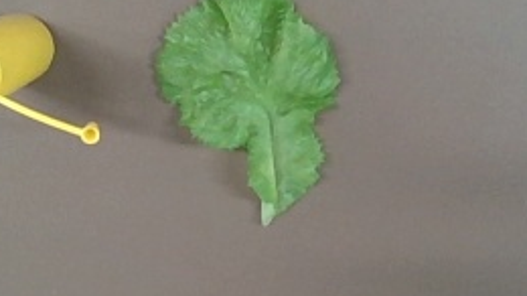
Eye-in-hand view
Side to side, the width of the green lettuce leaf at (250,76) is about 13.9cm.
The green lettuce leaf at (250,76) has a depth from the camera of 53.2cm.
